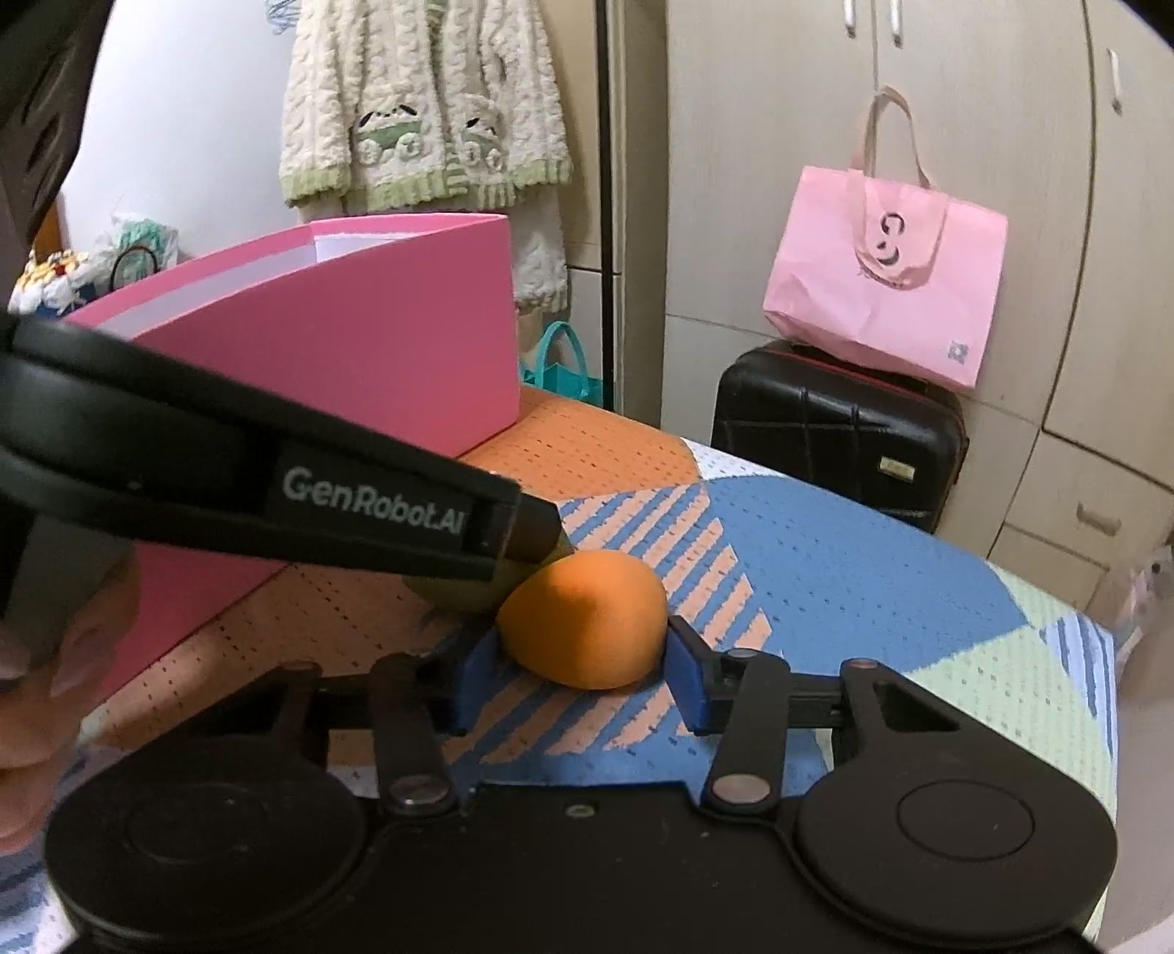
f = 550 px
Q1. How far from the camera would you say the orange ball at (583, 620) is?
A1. Somewhere near 13.9 cm.

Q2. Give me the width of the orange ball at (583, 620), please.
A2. My estimate is 4.7 cm.

